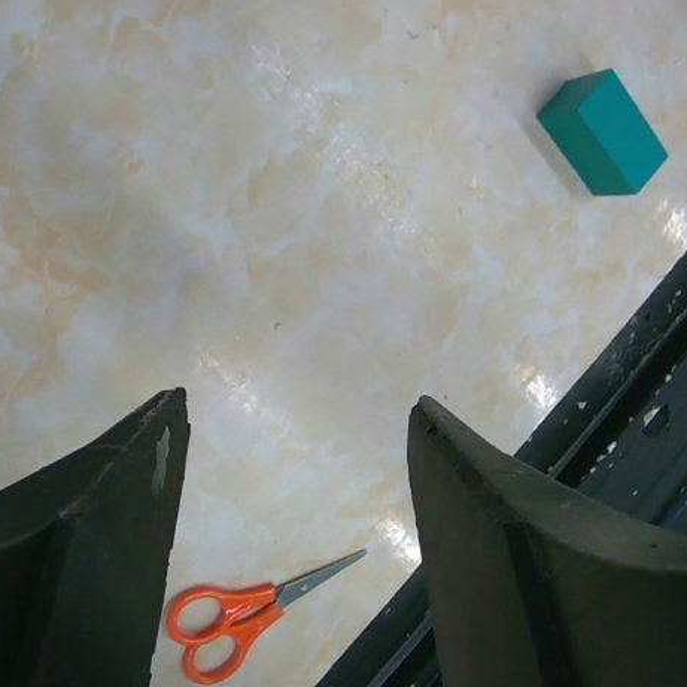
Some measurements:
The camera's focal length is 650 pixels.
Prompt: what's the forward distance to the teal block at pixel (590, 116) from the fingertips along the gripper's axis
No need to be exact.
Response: 6 inches

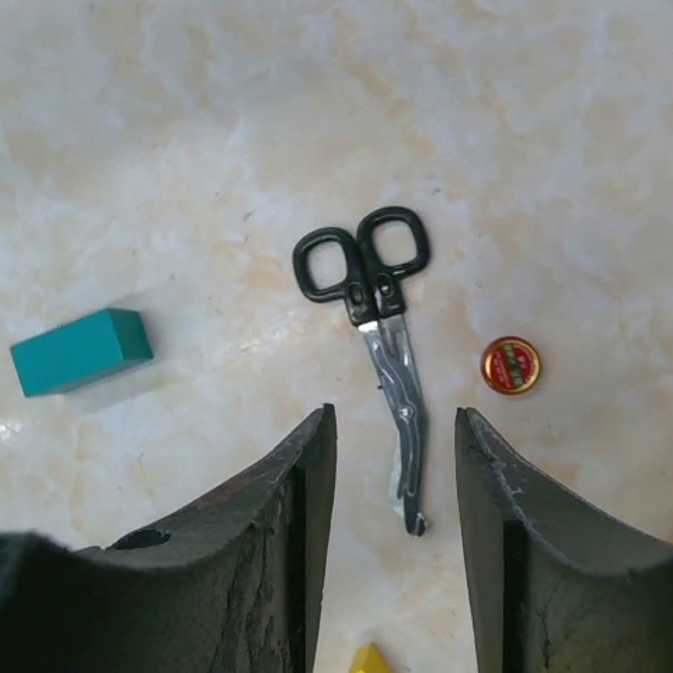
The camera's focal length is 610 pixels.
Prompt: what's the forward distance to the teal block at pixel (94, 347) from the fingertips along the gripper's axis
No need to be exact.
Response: 3 inches

